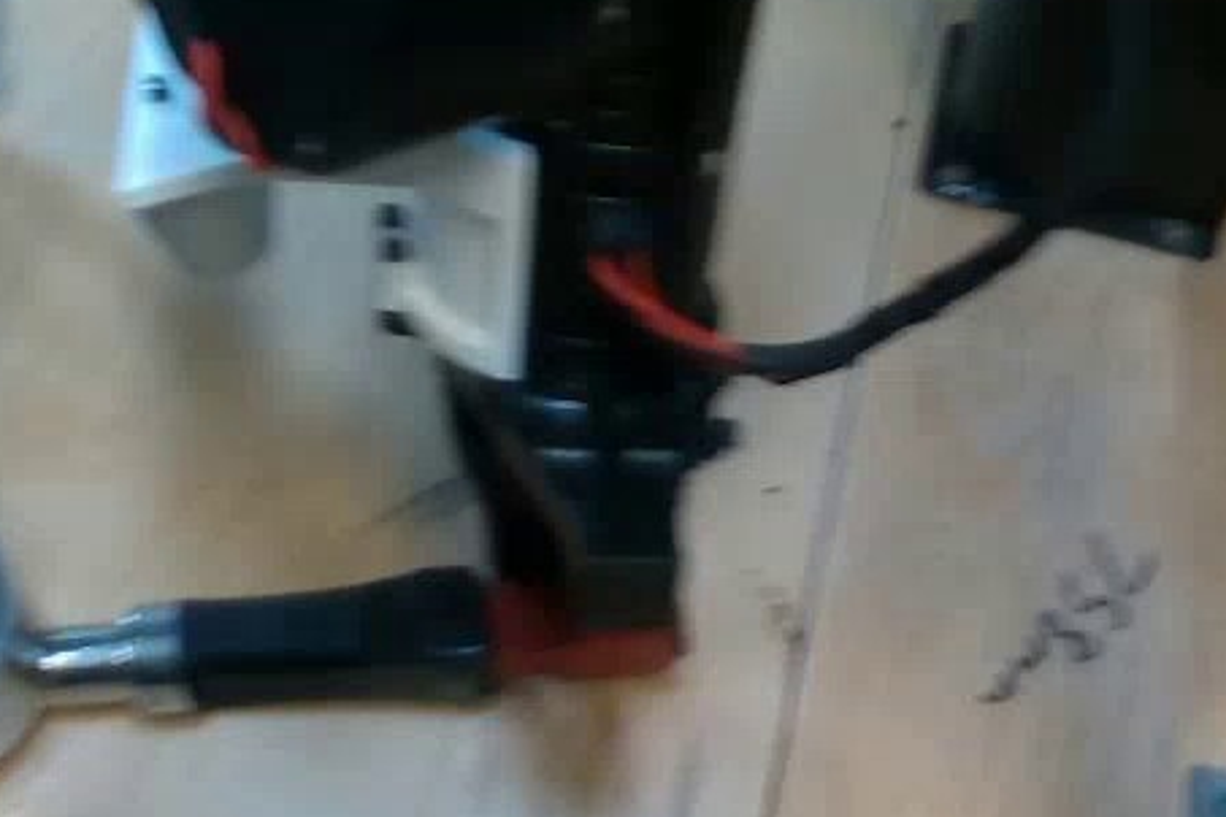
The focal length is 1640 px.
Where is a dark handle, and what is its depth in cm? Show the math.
Pixel: (404, 637)
Opposite edges: (186, 656), (488, 631)
Span in pixels = √((488 - 186)² + (656 - 631)²) = 303 px
Actual span ≈ 6.8 cm
Depth = focal length × actual span / span in pixels = 1640 × 6.8 / 303 = 36.8 cm
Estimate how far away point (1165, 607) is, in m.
0.437
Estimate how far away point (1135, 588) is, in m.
0.439
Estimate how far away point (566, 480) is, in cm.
31.3
